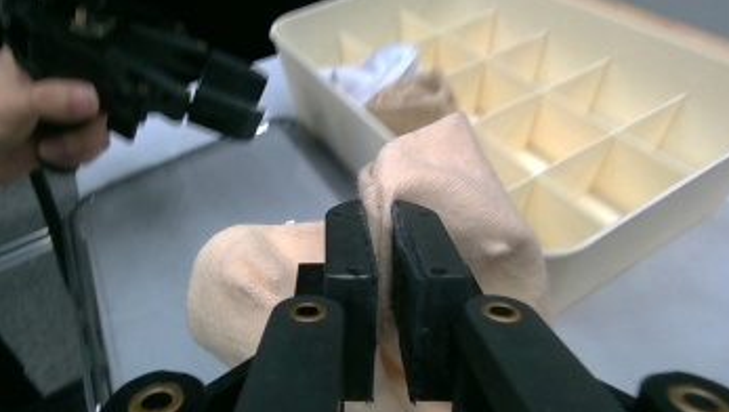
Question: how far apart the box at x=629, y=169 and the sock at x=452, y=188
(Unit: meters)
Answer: 0.223 m

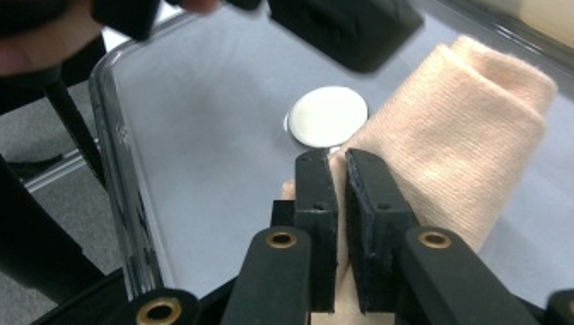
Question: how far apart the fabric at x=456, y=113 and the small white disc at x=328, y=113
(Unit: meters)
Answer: 0.092 m

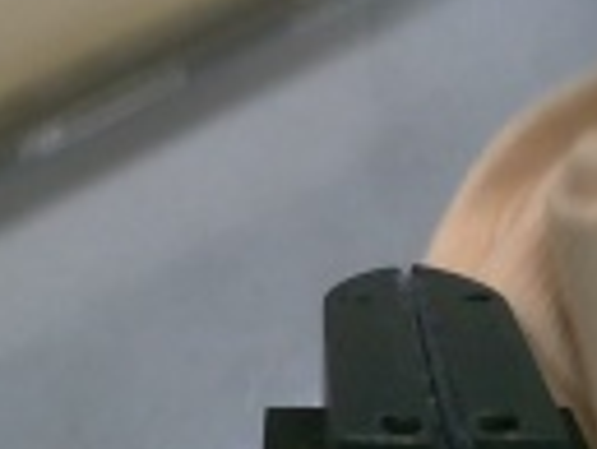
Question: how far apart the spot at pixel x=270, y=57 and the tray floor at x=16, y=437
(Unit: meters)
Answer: 0.083 m

